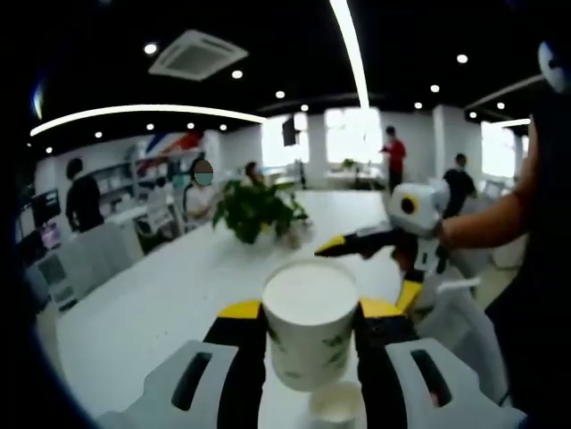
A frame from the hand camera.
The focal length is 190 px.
Where along the depth axis is the spot at pixel <229, 148>, counting from the camera?
[a] 4.12 metres
[b] 6.18 metres
Answer: [b] 6.18 metres
is the spot at pixel <454, 138> closer than 2 metres to the camera
[a] Yes
[b] No
Answer: [b] No
What's the distance to the spot at pixel <335, 332> from the camera position?
[a] 0.17 metres
[b] 0.08 metres
Answer: [b] 0.08 metres
What is the distance between the camera and the spot at pixel <235, 121>?
[a] 1.22 metres
[b] 3.45 metres
[c] 5.79 metres
[d] 2.05 metres
Answer: [c] 5.79 metres
Checking: how far is the spot at pixel <382, 230> from my camera right now?
[a] 0.14 metres
[b] 0.27 metres
Answer: [b] 0.27 metres
